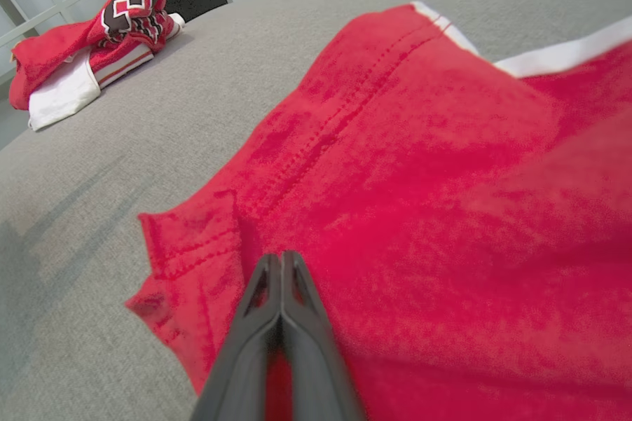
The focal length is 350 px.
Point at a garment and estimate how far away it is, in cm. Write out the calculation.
Pixel: (130, 24)
Endpoints: (17, 68), (165, 3)
Size in pixels = sqrt((165 - 17)^2 + (68 - 3)^2) = 162 px
Real size: about 16.4 cm
Depth = focal length * real size / size in pixels = 350 * 16.4 / 162 = 35.4 cm
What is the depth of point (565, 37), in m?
0.167
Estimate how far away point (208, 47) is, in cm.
32.9
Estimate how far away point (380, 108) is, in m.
0.108
